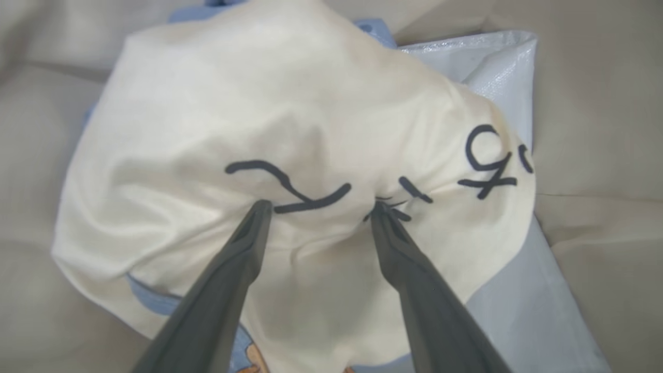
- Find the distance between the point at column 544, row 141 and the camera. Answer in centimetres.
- around 26.9 centimetres
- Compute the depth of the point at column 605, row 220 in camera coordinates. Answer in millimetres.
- around 271 millimetres
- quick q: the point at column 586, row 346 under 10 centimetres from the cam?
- no
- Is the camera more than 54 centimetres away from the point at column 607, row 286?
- no
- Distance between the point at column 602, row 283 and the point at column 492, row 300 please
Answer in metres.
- around 0.135 metres
